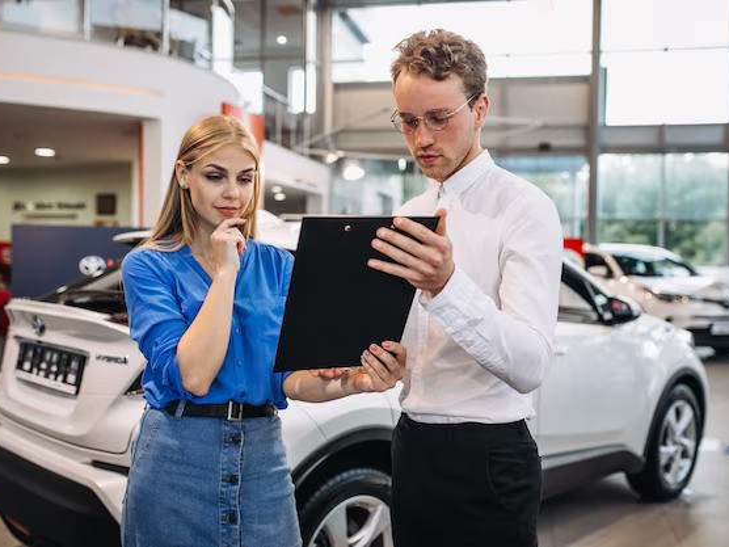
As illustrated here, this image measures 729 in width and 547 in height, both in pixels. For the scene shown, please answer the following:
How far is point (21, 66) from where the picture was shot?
8.94 m

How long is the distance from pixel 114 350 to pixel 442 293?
165 cm

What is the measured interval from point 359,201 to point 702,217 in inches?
311

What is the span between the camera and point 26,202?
1587 centimetres

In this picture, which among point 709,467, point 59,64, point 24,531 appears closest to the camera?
point 24,531

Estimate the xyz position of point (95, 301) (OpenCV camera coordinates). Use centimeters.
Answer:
(-101, 10, 308)

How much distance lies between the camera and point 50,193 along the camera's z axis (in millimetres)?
15687

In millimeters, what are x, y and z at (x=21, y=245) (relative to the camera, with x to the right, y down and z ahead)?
(-2835, -228, 6807)

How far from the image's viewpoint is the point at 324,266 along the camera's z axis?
4.95 feet

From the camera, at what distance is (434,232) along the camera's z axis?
1.38 m

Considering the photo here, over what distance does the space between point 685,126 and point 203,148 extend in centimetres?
1884

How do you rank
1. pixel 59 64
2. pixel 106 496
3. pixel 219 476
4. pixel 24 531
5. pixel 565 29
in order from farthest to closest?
pixel 565 29, pixel 59 64, pixel 24 531, pixel 106 496, pixel 219 476

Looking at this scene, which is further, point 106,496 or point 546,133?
point 546,133

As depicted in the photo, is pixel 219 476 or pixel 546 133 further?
pixel 546 133

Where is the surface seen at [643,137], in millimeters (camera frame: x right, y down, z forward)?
(6310, -3089, 18894)

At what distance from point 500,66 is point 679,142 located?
172 inches

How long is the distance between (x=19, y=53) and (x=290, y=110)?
8789 millimetres

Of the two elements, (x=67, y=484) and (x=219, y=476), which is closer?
(x=219, y=476)

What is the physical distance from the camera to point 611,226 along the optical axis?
758 inches

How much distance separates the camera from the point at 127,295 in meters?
1.77

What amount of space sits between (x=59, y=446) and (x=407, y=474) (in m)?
1.50

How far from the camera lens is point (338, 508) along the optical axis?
280 centimetres

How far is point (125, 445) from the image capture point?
2.60 metres
